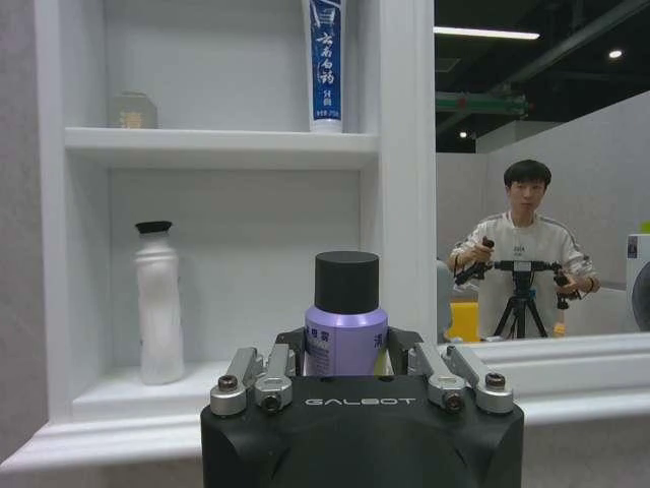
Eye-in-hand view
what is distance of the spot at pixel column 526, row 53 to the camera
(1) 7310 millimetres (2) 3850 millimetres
(2) 3850 millimetres

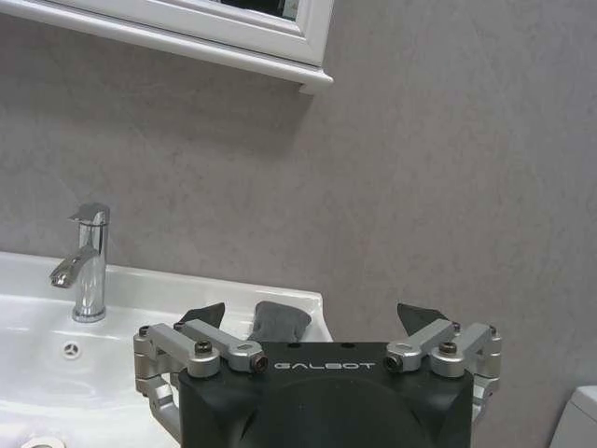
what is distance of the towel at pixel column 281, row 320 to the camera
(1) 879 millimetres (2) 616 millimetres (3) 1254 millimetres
(2) 616 millimetres

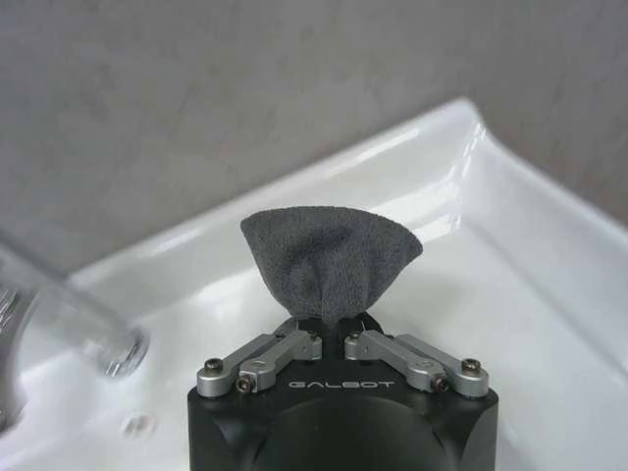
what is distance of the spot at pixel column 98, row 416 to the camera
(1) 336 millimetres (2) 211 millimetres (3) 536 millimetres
(1) 336 millimetres

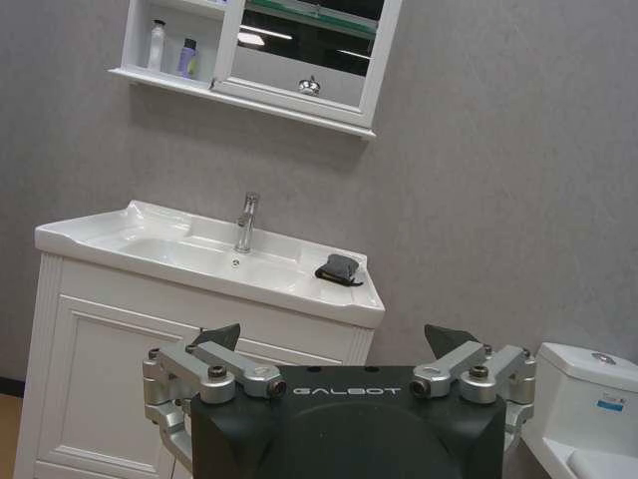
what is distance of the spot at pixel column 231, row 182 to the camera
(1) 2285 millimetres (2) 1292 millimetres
(2) 1292 millimetres

